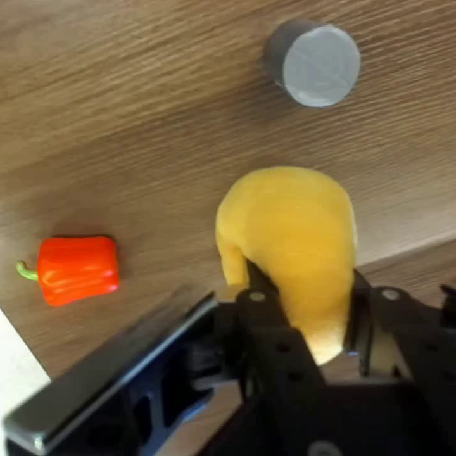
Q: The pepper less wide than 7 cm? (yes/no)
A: Yes
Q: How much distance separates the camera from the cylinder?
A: 24.9 cm
